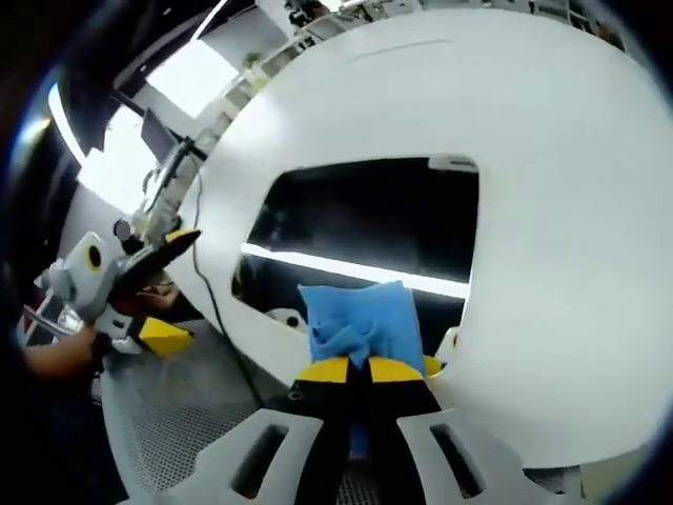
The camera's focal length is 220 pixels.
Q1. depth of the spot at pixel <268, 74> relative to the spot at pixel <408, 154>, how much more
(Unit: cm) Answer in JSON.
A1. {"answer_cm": 247.1}

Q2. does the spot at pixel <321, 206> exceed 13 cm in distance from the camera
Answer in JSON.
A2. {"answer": true}

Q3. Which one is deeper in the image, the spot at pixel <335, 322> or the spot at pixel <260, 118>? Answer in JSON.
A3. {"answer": "spot at pixel <260, 118>"}

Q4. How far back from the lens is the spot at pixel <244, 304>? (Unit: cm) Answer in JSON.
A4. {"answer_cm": 20.8}

